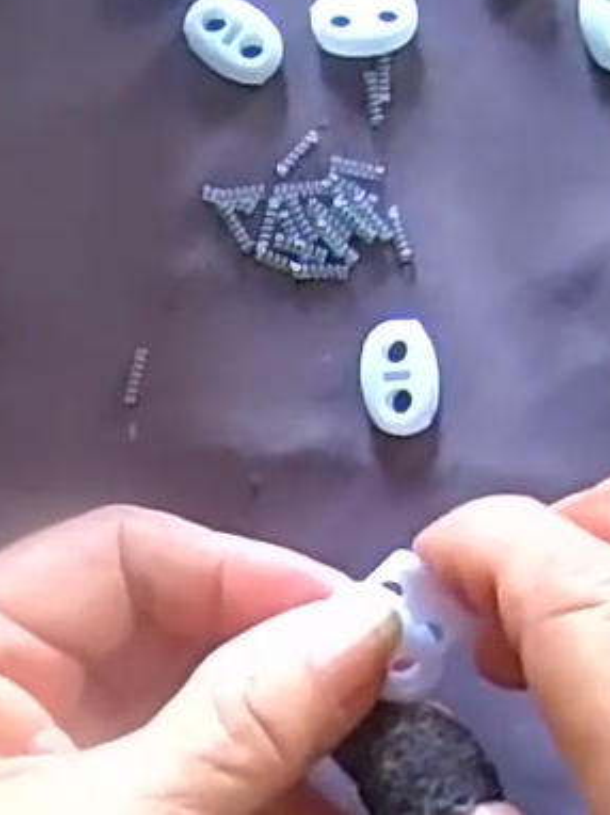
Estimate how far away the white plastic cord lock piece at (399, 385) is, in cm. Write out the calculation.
Edges: (400, 319), (400, 438)
Physical size ≈ 2.4 cm
Apparent size = 438 - 319 = 119 px
Focal length ≈ 1230 px
Distance from the camera = focal length · physical size / apparent size = 1230 · 2.4 / 119 = 24.8 cm
